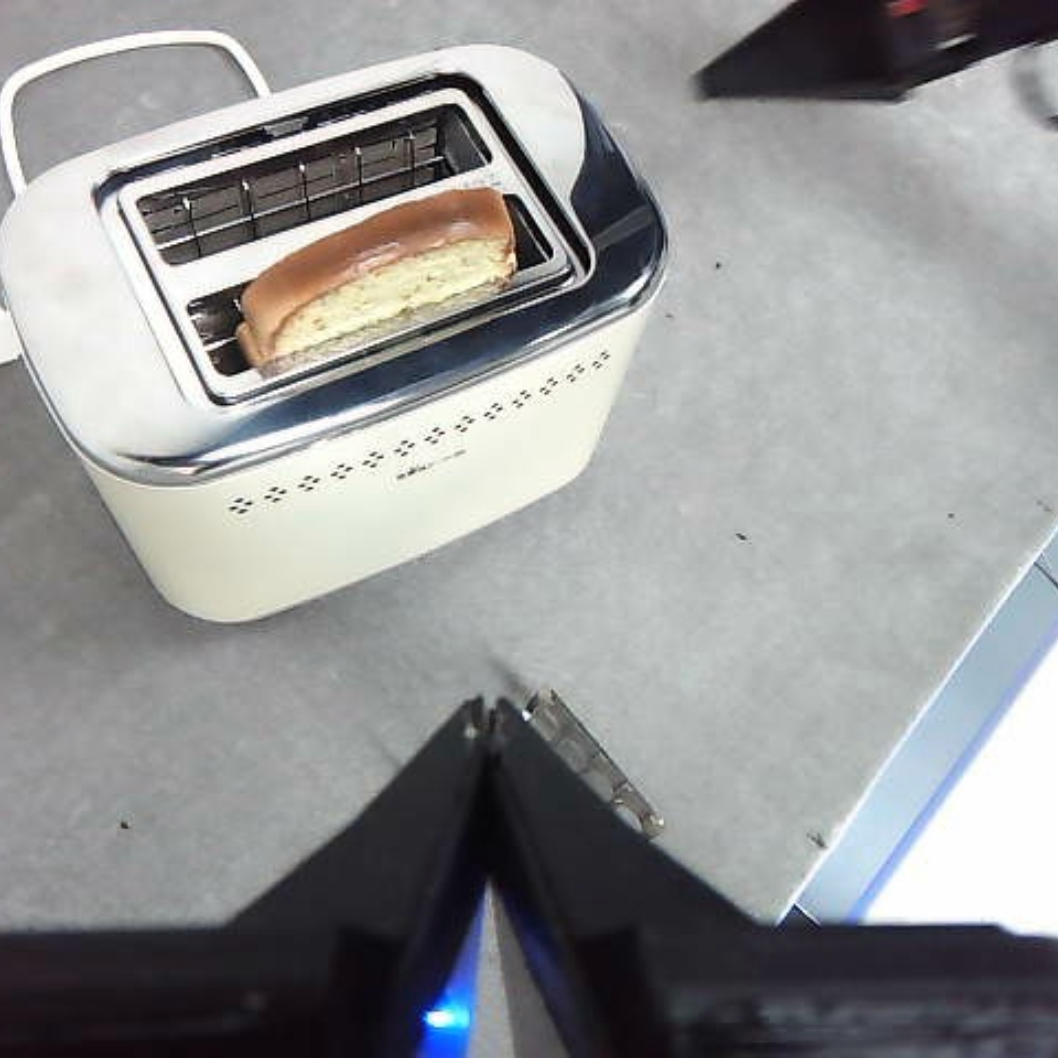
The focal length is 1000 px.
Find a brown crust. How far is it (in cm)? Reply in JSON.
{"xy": [448, 219], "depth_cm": 35.5}
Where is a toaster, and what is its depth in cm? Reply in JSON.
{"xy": [261, 494], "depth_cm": 37.4}
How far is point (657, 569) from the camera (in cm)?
54.6
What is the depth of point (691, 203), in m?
0.653
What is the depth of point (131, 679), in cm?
49.4
